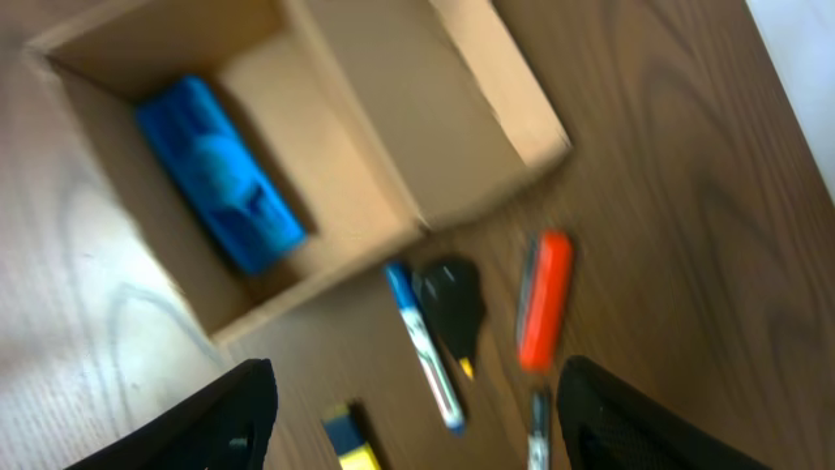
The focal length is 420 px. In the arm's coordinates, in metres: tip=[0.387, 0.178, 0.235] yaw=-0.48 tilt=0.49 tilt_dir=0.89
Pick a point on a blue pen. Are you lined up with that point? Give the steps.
Blue pen: at (398, 281)
Where the gripper would land: (382, 290)
Error right in the image: about 0.011 m
Error up in the image: about 0.008 m
Image right, in the arm's axes = (cos(yaw), sin(yaw)) = (cos(-0.48), sin(-0.48)) = (0.887, -0.462)
Image up, in the arm's axes = (-sin(yaw), cos(yaw)) = (0.462, 0.887)
Move = error right * image right + error up * image up = 0.011 * (0.887, -0.462) + 0.008 * (0.462, 0.887) = (0.013, 0.002) m
New position = tip + move = (0.387, 0.178) + (0.013, 0.002) = (0.400, 0.180) m
Distance to move = sqrt(0.013^2 + 0.002^2) = 0.013 m
Lined up (within 0.02 m)? 0.013 < 0.02, so yes
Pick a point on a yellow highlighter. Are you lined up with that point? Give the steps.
Yellow highlighter: at (352, 448)
Where the gripper would land: (382, 290)
Error right in the image: about -0.022 m
Error up in the image: about -0.118 m
Image right, in the arm's axes = (cos(yaw), sin(yaw)) = (cos(-0.48), sin(-0.48)) = (0.887, -0.462)
Image up, in the arm's axes = (-sin(yaw), cos(yaw)) = (0.462, 0.887)
Move = error right * image right + error up * image up = -0.022 * (0.887, -0.462) + (-0.118) * (0.462, 0.887) = (-0.074, -0.095) m
New position = tip + move = (0.387, 0.178) + (-0.074, -0.095) = (0.313, 0.083) m
Distance to move = sqrt((-0.074)^2 + (-0.095)^2) = 0.120 m
Lined up (within 0.02 m)? 0.120 >= 0.02, so no
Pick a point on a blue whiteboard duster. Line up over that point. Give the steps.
Blue whiteboard duster: at (196, 141)
Where the gripper would land: (382, 290)
Error right in the image: about -0.137 m
Error up in the image: about 0.109 m
Image right, in the arm's axes = (cos(yaw), sin(yaw)) = (cos(-0.48), sin(-0.48)) = (0.887, -0.462)
Image up, in the arm's axes = (-sin(yaw), cos(yaw)) = (0.462, 0.887)
Move = error right * image right + error up * image up = -0.137 * (0.887, -0.462) + 0.109 * (0.462, 0.887) = (-0.071, 0.160) m
New position = tip + move = (0.387, 0.178) + (-0.071, 0.160) = (0.316, 0.338) m
Distance to move = sqrt((-0.071)^2 + 0.160^2) = 0.175 m
Lined up before the move (within 0.02 m)? 0.175 >= 0.02, so no
